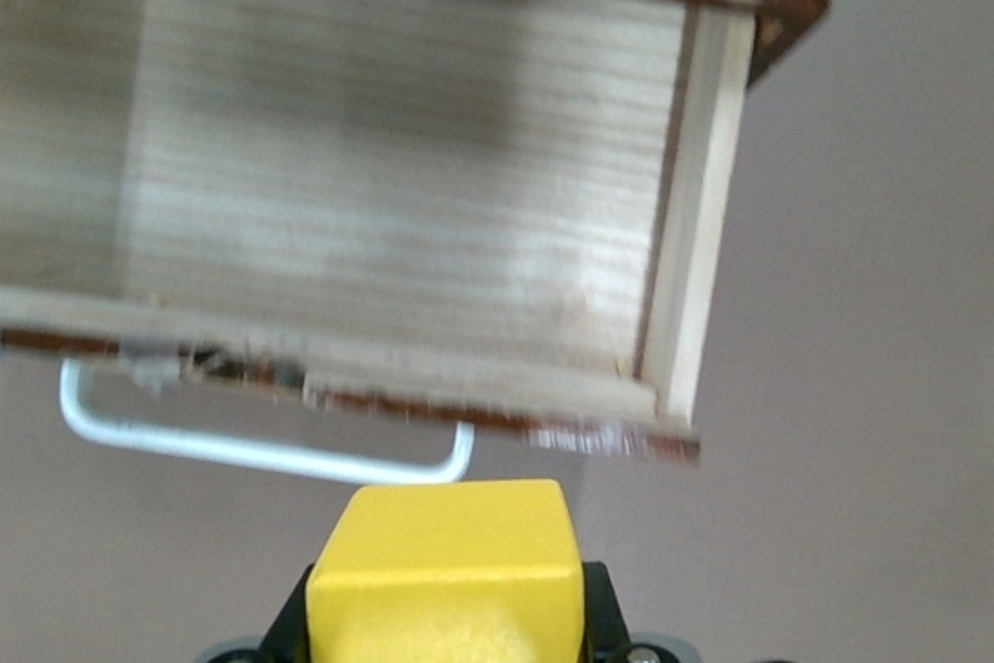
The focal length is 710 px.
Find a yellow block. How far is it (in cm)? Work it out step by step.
Location: (445, 592)
Opposite edges: (308, 627), (581, 627)
Apparent span = 581 - 308 = 273 px
Actual span ~ 4.7 cm
Depth = focal length * actual span / apparent span = 710 * 4.7 / 273 = 12.2 cm
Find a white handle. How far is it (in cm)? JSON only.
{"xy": [137, 436], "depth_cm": 41.8}
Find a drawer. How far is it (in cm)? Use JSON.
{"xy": [428, 190], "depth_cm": 30.1}
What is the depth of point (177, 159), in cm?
29.9
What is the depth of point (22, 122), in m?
0.297
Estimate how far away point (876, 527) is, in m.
0.431
